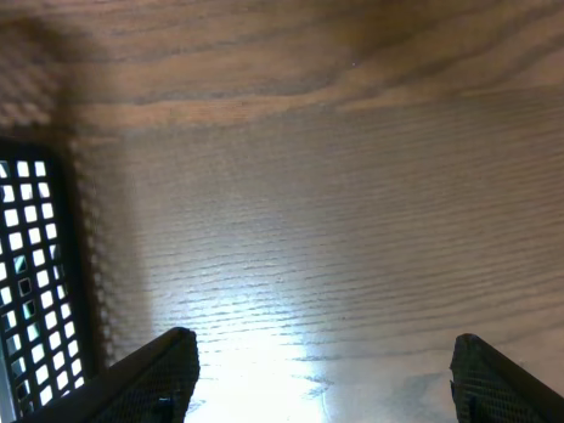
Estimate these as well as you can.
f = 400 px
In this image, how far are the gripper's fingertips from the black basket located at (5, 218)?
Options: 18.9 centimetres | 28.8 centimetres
18.9 centimetres

